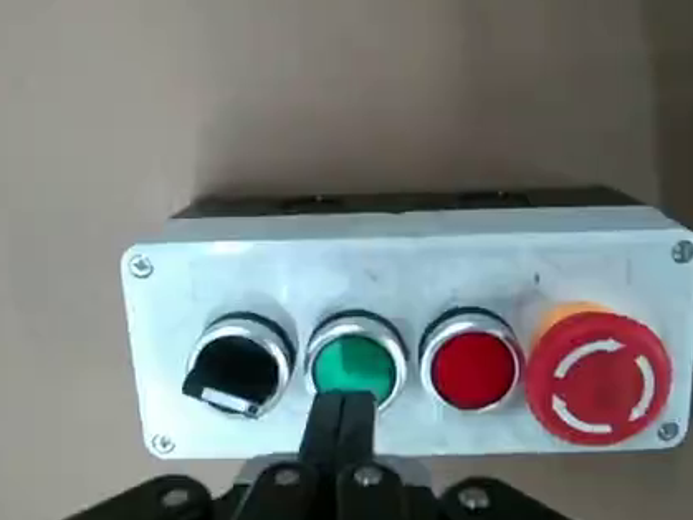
If the image were flipped vertically, which would be further left, the big red stop button at (597,370) or the green button at (354,361)?
(A) the big red stop button
(B) the green button
B
Suppose an object were set at the exact midpoint of the big red stop button at (597,370) and the green button at (354,361). Would it show up left of the big red stop button at (597,370) in the image?
(A) yes
(B) no
A
Is the part of the control box at (508,323) lost if only the left half of the frame is kept?
(A) no
(B) yes
B
